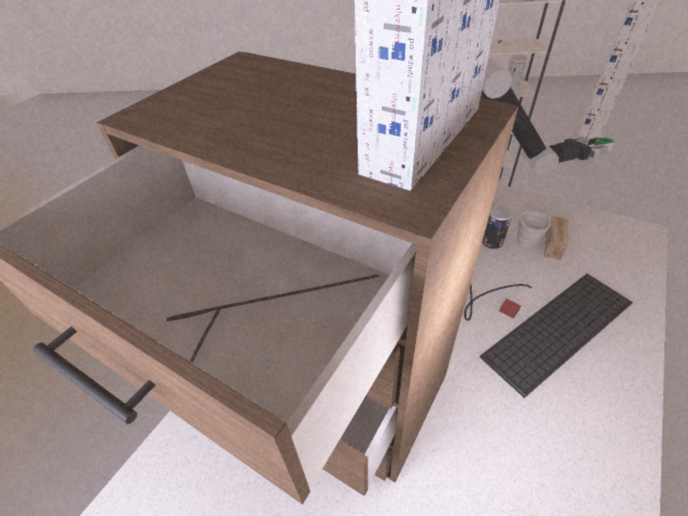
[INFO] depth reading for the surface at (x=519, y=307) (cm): 106.4
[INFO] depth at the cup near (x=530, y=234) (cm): 119.8
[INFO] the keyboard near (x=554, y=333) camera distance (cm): 101.0
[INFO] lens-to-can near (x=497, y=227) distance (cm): 118.0
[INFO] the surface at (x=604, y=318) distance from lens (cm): 103.4
